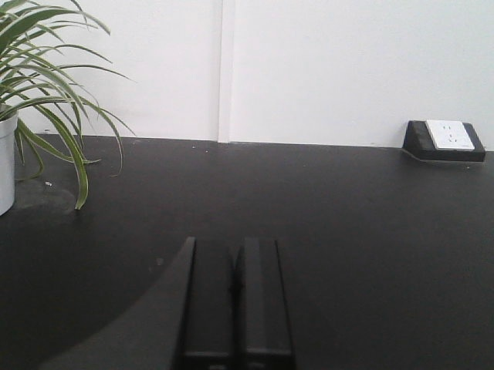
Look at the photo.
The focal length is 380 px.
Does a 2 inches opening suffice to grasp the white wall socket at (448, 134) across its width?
No
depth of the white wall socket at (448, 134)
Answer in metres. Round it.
Approx. 0.86 metres
